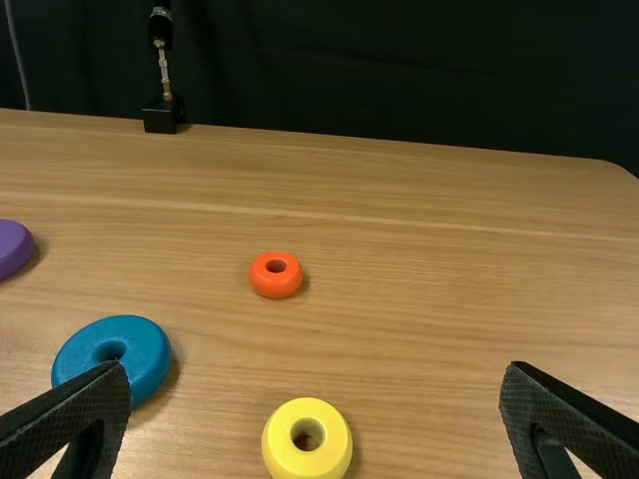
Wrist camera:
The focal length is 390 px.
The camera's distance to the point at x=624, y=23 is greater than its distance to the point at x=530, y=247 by 174 mm.
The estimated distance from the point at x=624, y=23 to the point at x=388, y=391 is 678 mm.
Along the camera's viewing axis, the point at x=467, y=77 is 639 mm out.
